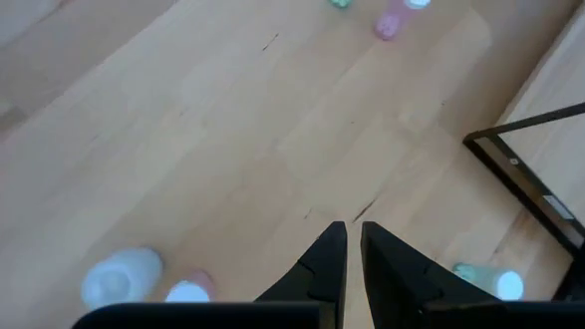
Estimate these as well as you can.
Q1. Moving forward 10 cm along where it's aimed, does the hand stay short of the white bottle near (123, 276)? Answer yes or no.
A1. No.

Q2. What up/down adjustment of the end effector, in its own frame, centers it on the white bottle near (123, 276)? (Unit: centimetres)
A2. Down 6 cm.

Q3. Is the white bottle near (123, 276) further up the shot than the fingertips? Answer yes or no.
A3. No.

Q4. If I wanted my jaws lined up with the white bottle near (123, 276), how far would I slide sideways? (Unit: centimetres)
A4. Left 13 cm.

